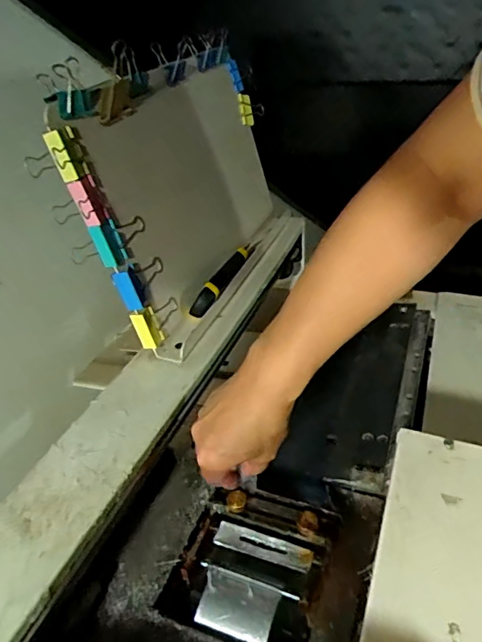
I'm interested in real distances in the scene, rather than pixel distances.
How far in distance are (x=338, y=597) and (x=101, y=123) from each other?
46.1 centimetres

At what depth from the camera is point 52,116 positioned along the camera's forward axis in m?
0.396

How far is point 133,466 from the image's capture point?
1.301ft

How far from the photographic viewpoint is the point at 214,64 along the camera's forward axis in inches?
25.36

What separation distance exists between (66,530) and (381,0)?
70.2cm

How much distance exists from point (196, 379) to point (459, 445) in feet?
0.771

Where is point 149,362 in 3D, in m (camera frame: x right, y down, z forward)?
(-0.094, 0.042, 0.504)

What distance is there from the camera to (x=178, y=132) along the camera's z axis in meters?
0.568

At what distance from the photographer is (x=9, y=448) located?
0.825m

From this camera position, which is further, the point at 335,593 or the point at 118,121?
the point at 118,121

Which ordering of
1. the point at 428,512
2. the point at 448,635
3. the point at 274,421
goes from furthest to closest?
the point at 274,421 → the point at 428,512 → the point at 448,635

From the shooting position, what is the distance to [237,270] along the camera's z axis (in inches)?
23.95

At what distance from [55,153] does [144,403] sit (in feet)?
0.748

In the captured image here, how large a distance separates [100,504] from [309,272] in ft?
0.761

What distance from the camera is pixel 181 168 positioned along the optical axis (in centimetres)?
61.2

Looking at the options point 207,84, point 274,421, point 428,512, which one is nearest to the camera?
point 428,512

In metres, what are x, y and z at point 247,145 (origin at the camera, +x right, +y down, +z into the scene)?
(0.010, -0.263, 0.732)

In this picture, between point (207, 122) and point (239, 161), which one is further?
point (239, 161)

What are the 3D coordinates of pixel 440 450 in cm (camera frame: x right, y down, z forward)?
(15.1, 9.8, 37.1)

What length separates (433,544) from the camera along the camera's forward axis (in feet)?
1.014

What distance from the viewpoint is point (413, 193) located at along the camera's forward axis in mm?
307

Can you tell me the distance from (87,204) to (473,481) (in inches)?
14.62
